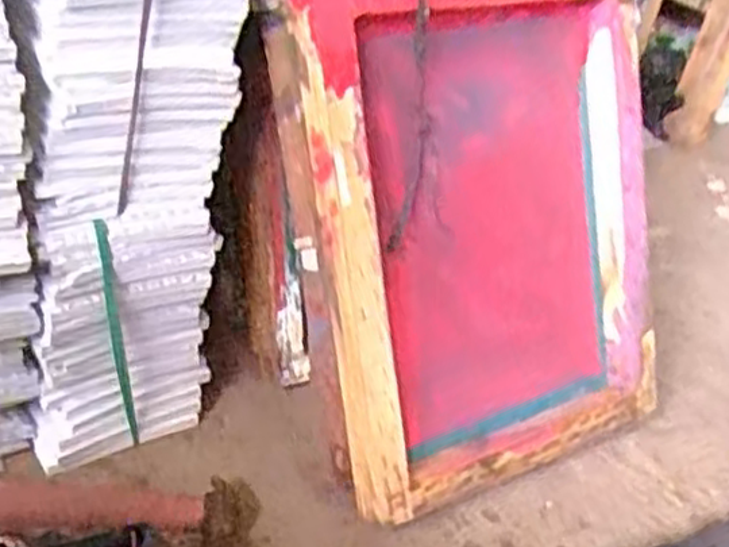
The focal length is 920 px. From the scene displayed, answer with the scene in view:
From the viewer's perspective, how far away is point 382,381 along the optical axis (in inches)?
31.36

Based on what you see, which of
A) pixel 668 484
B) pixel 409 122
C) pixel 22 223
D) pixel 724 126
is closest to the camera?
pixel 22 223

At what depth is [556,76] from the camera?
0.889 metres

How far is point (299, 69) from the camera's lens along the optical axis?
75.2cm

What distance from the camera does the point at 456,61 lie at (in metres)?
0.818

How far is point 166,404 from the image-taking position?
87.3cm

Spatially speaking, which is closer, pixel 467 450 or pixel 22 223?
pixel 22 223

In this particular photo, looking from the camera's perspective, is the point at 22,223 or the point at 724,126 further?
the point at 724,126

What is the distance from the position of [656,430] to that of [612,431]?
0.202ft

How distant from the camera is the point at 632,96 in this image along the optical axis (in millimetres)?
915

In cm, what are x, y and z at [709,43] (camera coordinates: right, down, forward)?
(50.7, -33.6, 139.3)

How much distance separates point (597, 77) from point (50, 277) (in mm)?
539

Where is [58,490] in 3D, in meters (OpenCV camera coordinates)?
(-0.265, 0.188, 0.780)

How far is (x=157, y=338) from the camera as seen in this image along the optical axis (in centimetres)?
84.2

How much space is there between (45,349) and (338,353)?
25.2 cm

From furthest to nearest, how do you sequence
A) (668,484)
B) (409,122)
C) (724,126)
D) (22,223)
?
1. (724,126)
2. (668,484)
3. (409,122)
4. (22,223)

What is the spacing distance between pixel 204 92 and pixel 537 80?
0.323 m

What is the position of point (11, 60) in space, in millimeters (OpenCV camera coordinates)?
(-244, -147, 636)

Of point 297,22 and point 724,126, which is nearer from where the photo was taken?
point 297,22

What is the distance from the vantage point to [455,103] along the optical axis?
83.1 cm

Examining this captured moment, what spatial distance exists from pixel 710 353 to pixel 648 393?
170 millimetres

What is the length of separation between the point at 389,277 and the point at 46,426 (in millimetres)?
337

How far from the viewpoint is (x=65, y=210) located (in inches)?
28.31
